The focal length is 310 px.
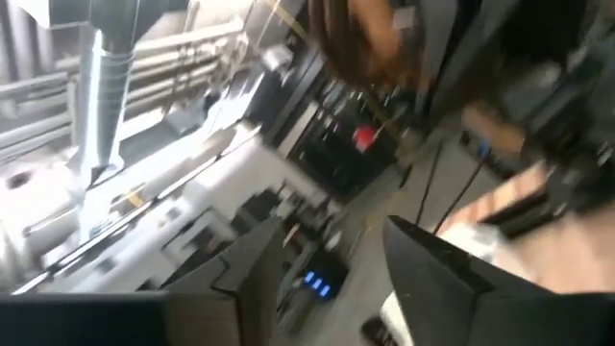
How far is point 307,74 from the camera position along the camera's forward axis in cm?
467.4

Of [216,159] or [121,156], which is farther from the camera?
[216,159]

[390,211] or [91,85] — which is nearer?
[91,85]

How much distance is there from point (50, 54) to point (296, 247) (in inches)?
121.25

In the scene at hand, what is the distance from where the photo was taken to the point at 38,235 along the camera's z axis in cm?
306.0

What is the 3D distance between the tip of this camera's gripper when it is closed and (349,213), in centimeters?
480.6

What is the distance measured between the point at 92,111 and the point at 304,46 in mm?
3141

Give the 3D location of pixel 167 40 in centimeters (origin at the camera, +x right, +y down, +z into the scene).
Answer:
(-134.5, -128.3, 293.0)

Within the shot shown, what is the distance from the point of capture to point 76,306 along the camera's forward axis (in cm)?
3.4

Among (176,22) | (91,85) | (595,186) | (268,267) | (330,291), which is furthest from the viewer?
(330,291)

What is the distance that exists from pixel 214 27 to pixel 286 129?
1.844m

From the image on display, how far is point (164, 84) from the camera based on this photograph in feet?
10.999

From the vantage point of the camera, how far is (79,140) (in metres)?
2.585

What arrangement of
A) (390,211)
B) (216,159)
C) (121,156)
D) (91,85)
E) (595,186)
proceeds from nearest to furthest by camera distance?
(595,186) < (91,85) < (121,156) < (390,211) < (216,159)

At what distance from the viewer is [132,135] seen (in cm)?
346.8

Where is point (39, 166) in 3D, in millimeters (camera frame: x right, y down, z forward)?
(-2295, -80, 2621)

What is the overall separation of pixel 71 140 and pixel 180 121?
1.239 metres

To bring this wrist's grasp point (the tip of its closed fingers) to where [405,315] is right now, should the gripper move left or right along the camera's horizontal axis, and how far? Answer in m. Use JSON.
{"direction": "right", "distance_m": 0.018}

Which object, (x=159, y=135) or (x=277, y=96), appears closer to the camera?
(x=159, y=135)

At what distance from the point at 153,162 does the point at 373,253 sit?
2750 millimetres

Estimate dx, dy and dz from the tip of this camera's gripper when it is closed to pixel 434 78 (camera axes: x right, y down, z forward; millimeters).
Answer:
(46, -63, 29)

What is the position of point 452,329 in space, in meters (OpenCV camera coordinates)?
(0.031, 0.033, 0.066)

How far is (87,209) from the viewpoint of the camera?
314.6 cm

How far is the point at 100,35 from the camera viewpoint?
1.837m

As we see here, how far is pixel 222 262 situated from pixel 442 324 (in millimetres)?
52

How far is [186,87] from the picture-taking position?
368.2 cm

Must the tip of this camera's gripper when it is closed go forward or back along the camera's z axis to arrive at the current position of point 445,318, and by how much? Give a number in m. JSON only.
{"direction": "back", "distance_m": 0.041}
